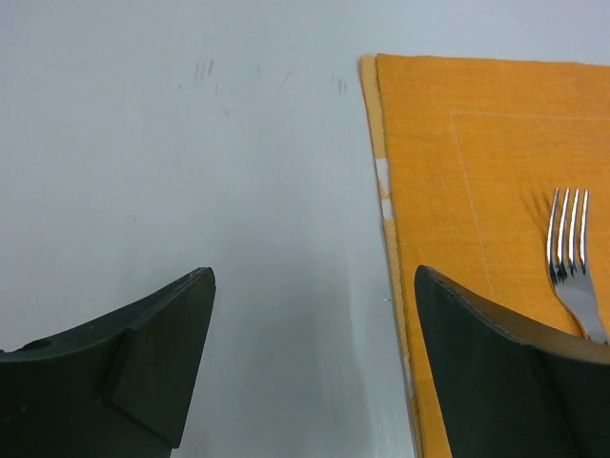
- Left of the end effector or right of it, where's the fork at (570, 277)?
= right
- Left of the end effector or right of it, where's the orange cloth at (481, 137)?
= right
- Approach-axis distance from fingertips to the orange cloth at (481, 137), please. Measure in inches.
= 4.7
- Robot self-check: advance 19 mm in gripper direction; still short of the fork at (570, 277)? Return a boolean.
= true
